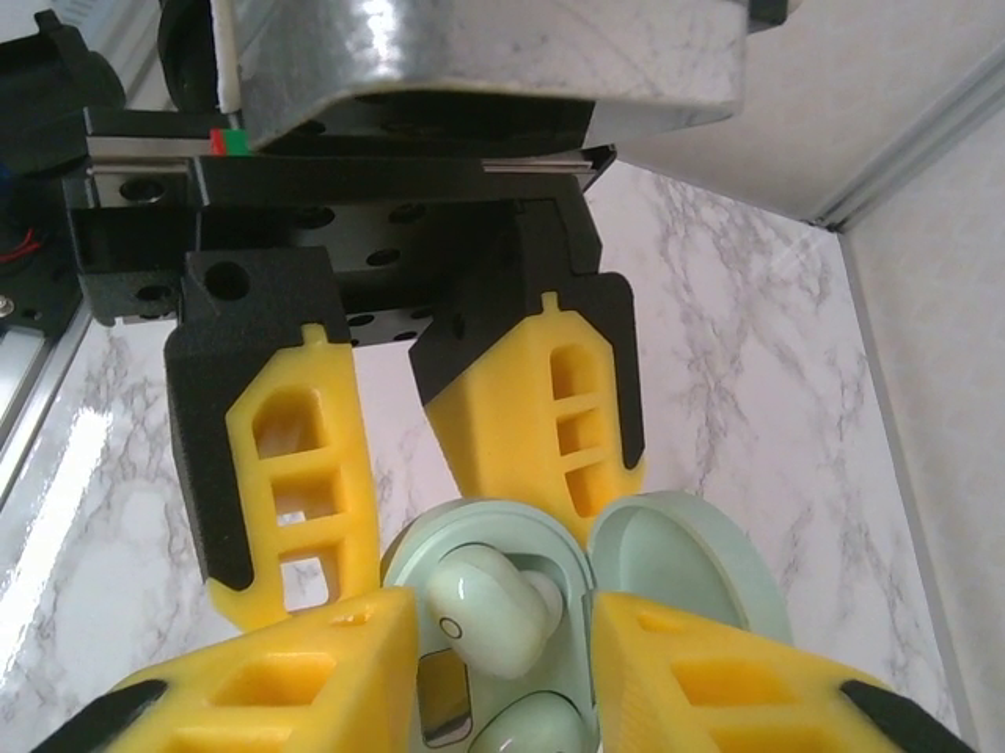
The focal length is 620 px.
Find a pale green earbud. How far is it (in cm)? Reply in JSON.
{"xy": [497, 612], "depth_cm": 9.2}
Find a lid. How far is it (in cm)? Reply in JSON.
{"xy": [665, 548], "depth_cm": 10.0}
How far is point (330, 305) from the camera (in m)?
0.094
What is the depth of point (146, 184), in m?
0.093
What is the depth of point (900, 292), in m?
0.693
